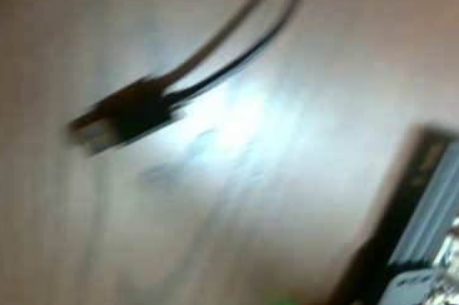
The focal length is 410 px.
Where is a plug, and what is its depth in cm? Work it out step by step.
Position in the image: (133, 113)
Edge pixels: (76, 142), (166, 95)
Size in the image = √((166 - 76)² + (142 - 95)²) = 102 px
Actual size ≈ 4.1 cm
Distance from the camera = focal length × actual size / size in the image = 410 × 4.1 / 102 = 16.5 cm
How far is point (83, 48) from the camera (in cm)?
14.5
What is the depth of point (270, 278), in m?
0.27
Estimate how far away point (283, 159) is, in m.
0.22
